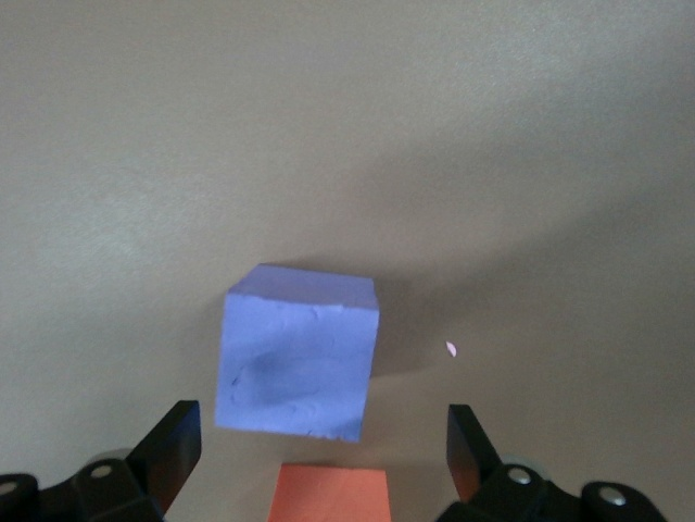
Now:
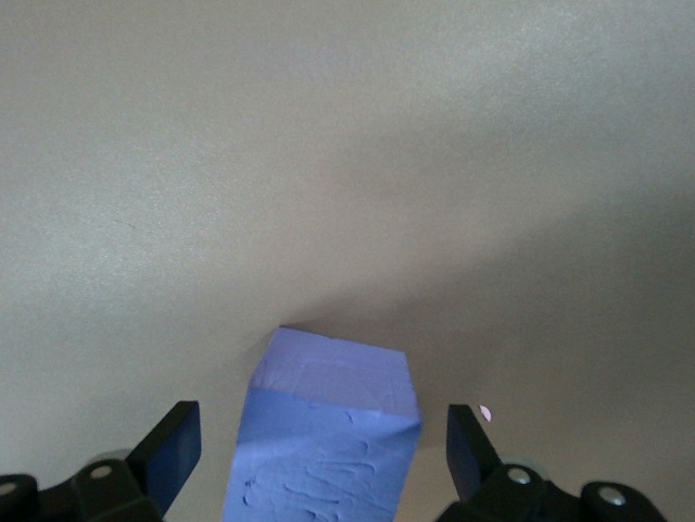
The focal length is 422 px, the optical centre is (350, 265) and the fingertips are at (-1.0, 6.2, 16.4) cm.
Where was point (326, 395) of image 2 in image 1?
[294, 297]
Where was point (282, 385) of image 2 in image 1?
[256, 293]
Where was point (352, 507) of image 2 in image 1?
[326, 398]
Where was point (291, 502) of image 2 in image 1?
[273, 397]
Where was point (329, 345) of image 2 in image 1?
[303, 274]
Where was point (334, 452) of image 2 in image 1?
[305, 348]
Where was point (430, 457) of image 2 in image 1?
[398, 381]
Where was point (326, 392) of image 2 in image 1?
[294, 296]
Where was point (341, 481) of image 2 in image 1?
[314, 374]
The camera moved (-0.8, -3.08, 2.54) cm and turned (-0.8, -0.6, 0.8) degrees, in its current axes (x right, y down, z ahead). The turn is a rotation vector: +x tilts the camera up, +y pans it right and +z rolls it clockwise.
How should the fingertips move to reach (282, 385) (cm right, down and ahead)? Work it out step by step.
In image 1: (256, 293)
Lens distortion: small
With the camera's turn undone = (256, 293) rotated by (0.8, 0.6, -0.8) degrees = (261, 288)
Parallax in y = 288 - 385 = -97 px
Pixels from centre = 288 - 265 = 23 px
Depth = (focal length * move down - pixels from centre * move ahead) / parallax = (422 * (-3.08) - 23 * 2.54) / (-97) = (-1299.76 - 58.42) / (-97) = -1358.18 / (-97) = 14.0 cm
Right of the camera = (x - centre x) * depth / focal length = (282 - 350) * 14.0 / 422 = -2.3 cm
Down from the camera = (y - centre y) * depth / focal length = (385 - 265) * 14.0 / 422 = 4.0 cm
Offset = (right, down, depth) - fingertips = (-2.3, 4.0, 14.0) - (-1.0, 6.2, 16.4) = (-1.3, -2.2, -2.4) cm
Would closing now pinch that exact spot? no
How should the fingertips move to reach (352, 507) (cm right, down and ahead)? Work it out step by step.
In image 1: (326, 398)
Lens distortion: small
With the camera's turn undone = (326, 398) rotated by (0.8, 0.6, -0.8) degrees = (332, 392)
Parallax in y = 392 - 507 = -115 px
Pixels from centre = 392 - 265 = 127 px
Depth = (focal length * move down - pixels from centre * move ahead) / parallax = (422 * (-3.08) - 127 * 2.54) / (-115) = (-1299.76 - 322.58) / (-115) = -1622.34 / (-115) = 14.1 cm
Right of the camera = (x - centre x) * depth / focal length = (352 - 350) * 14.1 / 422 = 0.1 cm
Down from the camera = (y - centre y) * depth / focal length = (507 - 265) * 14.1 / 422 = 8.1 cm
Offset = (right, down, depth) - fingertips = (0.1, 8.1, 14.1) - (-1.0, 6.2, 16.4) = (1.1, 1.9, -2.3) cm
Would closing now pinch that exact spot? maybe
